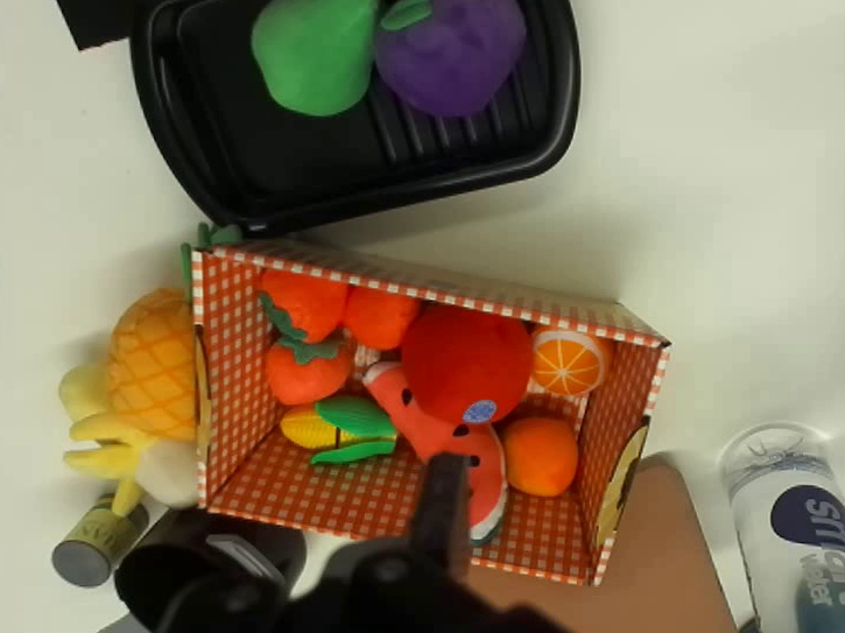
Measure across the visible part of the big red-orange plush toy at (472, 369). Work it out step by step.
True size ≈ 7.8 cm
Edges: (401, 354), (527, 381)
Size in the image = √((527 - 401)² + (381 - 354)²) = 129 px
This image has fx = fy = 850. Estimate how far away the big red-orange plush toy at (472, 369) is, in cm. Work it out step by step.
Distance = focal length × true size / size in the image = 850 × 7.8 / 129 = 51.4 cm
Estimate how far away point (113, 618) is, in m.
0.75
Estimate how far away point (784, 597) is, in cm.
46.9
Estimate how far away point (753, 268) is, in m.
0.55
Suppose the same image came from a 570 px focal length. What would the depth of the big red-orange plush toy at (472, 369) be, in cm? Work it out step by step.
Distance = focal length × true size / size in the image = 570 × 7.8 / 129 = 34.5 cm
